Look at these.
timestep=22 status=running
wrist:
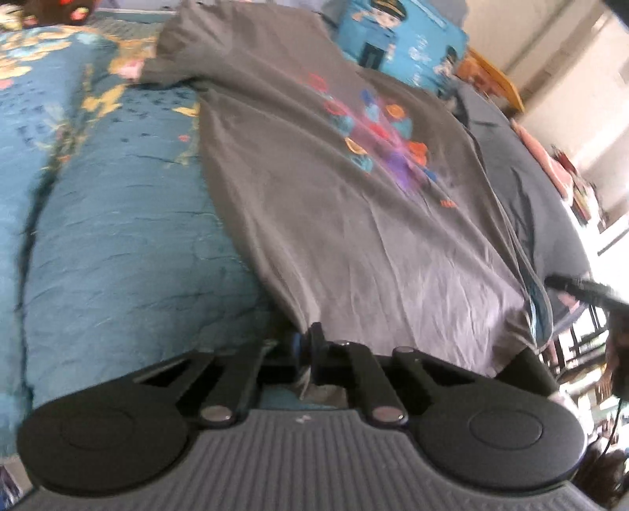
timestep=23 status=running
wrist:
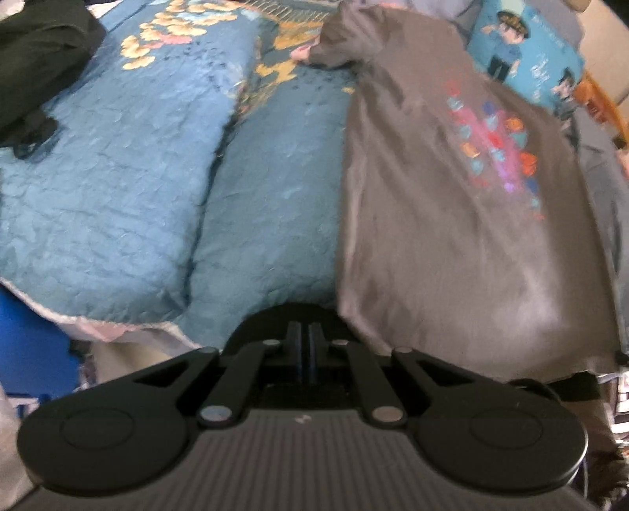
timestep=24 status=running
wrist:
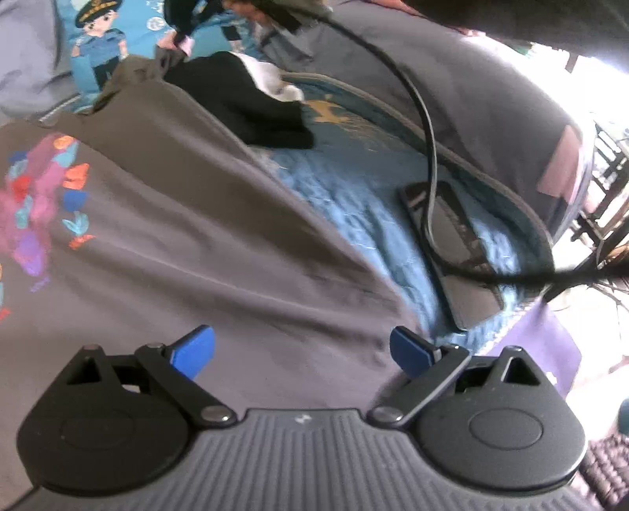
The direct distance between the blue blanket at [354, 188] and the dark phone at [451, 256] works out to 13cm.
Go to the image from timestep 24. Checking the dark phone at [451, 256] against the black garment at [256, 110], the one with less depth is the dark phone.
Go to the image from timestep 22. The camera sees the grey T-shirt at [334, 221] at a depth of 27cm.
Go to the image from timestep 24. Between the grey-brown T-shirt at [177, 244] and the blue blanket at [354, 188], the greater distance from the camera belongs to the blue blanket.
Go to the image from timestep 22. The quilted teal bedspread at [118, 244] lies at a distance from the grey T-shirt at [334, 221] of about 18cm.
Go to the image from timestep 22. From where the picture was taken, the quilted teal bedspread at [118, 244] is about 18cm away.
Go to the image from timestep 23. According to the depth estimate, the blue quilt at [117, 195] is 23cm from the camera.
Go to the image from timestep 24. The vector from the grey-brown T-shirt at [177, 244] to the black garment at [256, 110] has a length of 20cm.
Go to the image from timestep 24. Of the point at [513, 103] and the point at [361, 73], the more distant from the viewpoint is the point at [361, 73].
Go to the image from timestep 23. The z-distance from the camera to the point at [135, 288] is 24cm.
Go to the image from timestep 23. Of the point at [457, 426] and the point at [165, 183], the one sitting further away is the point at [165, 183].
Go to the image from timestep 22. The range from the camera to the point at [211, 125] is 26cm.
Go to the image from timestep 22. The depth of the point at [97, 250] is 17cm.
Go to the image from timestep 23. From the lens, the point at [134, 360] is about 51cm away.
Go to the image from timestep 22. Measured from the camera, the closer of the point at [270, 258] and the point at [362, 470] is the point at [362, 470].
